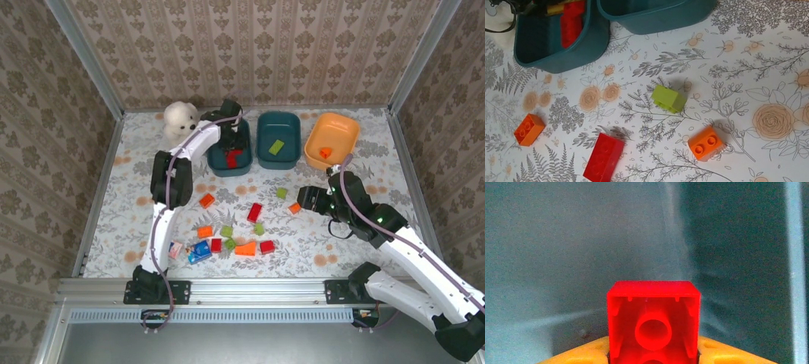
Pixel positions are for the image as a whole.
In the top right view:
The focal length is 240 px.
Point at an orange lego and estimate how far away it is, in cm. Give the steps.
Location: (706, 143)
Edge pixels: (692, 153), (718, 135)
Size in pixels = sqrt((718 - 692)^2 + (153 - 135)^2) = 32 px
Physical size ≈ 3.3 cm
Distance = focal length * physical size / size in pixels = 240 * 3.3 / 32 = 24.8 cm
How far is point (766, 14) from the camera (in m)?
0.281
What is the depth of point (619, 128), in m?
0.341
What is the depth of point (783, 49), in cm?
26.4
